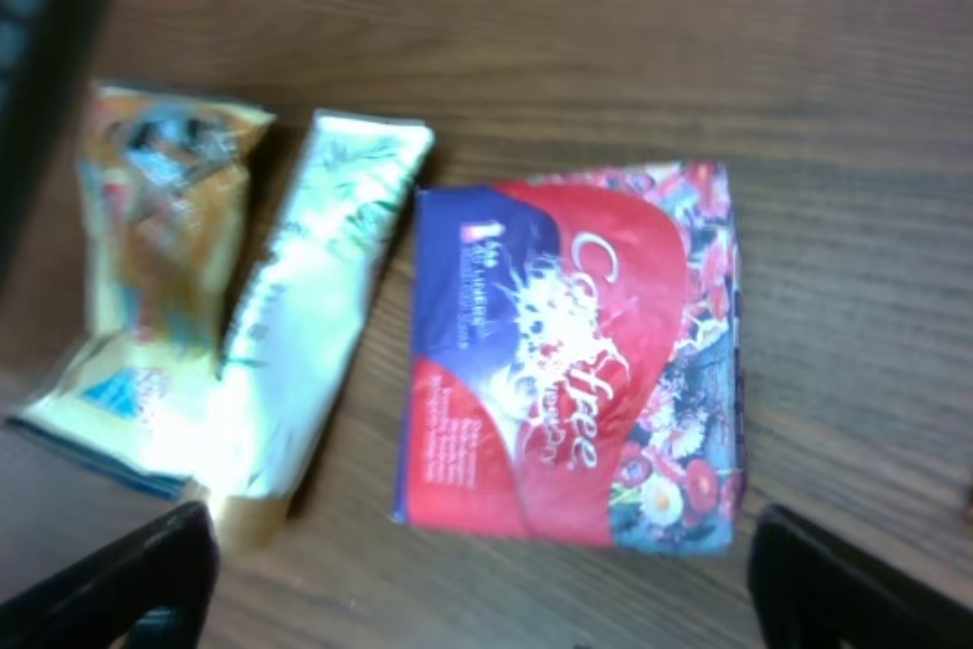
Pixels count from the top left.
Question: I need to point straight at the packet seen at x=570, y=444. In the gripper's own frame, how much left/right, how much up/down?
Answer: right: 0.030 metres and down: 0.047 metres

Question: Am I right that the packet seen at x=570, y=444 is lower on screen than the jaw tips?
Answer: no

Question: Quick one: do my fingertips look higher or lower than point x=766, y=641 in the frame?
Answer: higher

